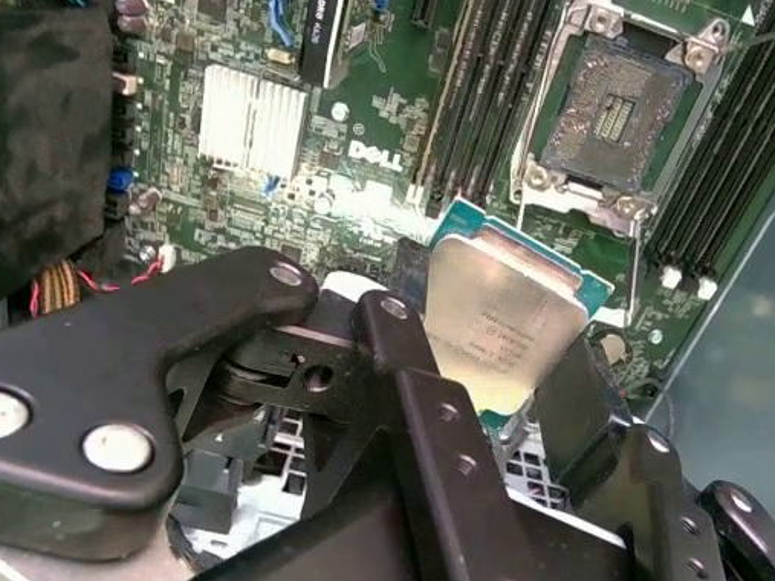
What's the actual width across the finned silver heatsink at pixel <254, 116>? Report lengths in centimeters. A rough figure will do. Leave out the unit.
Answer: 4
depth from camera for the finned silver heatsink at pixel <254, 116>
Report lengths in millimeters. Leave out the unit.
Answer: 273
